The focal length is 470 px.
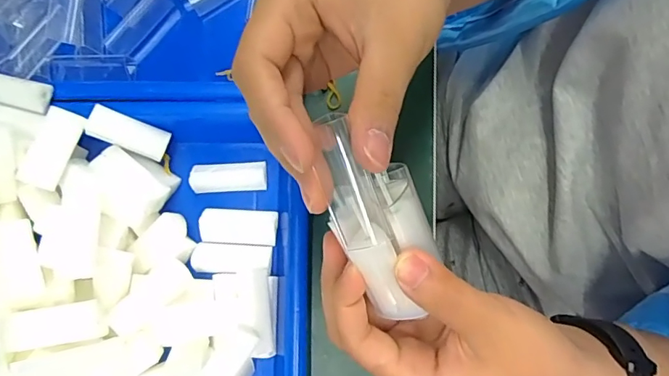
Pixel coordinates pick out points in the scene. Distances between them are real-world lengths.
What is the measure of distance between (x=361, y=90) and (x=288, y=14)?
0.040m

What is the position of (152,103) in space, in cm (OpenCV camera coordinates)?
(-11.2, -5.2, 29.1)

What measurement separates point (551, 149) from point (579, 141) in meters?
0.040

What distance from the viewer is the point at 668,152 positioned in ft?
0.766

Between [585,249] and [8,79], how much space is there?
39.8cm

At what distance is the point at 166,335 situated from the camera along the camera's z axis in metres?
0.253

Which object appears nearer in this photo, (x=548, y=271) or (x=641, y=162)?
(x=641, y=162)

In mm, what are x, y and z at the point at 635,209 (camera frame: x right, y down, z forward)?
(169, 12, 265)

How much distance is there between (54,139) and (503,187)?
1.034 feet

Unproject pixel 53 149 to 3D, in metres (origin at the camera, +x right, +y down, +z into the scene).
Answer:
(-0.161, -0.022, 0.271)

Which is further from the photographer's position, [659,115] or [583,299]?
[583,299]

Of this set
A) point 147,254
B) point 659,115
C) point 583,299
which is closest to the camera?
point 659,115

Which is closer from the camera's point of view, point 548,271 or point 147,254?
point 147,254

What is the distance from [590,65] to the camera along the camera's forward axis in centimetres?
28.5

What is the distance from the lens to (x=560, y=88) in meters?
0.312

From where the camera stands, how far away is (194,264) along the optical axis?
28.5cm

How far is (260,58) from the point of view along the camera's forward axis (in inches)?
6.83

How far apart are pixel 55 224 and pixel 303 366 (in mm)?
161

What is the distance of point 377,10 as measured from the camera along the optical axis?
0.188 metres

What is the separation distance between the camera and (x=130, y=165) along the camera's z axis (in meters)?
0.285

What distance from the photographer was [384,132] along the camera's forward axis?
17.2cm

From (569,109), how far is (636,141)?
6.7 cm

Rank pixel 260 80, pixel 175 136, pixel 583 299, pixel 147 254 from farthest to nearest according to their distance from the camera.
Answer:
pixel 583 299 > pixel 175 136 > pixel 147 254 > pixel 260 80
